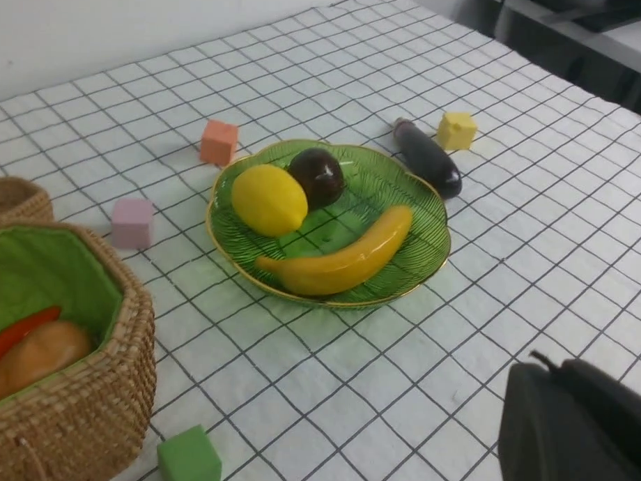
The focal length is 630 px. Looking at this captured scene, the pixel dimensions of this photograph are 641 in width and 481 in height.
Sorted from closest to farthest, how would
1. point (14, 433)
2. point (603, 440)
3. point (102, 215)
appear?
point (603, 440) → point (14, 433) → point (102, 215)

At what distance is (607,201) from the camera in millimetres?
813

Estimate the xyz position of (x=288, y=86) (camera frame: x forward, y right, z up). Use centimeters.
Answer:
(93.3, -4.8, 22.8)

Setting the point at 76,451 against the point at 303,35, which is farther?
the point at 303,35

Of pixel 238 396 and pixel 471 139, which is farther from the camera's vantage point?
pixel 471 139

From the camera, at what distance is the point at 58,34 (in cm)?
80.0

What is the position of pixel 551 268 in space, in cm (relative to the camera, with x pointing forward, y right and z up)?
(70.5, 25.6, -3.1)

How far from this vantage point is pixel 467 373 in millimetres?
580

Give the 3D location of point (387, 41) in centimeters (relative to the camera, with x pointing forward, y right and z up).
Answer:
(109.3, 11.5, 34.3)

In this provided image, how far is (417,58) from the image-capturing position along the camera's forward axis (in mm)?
1060

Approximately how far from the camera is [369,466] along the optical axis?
0.499 m

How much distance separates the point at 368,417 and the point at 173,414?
0.162 metres

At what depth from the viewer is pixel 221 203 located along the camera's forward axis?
0.669 m

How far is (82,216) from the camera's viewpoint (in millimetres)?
674

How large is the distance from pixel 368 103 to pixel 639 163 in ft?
1.267

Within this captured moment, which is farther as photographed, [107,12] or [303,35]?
[303,35]

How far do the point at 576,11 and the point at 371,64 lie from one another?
1.781 ft

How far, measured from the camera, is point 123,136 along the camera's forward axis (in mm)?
792

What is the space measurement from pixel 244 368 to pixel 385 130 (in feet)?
1.467

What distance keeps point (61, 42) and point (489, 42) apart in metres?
0.723

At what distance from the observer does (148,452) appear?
48.4cm

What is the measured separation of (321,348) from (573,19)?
1014mm

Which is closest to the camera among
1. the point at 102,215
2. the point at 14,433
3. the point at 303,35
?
the point at 14,433
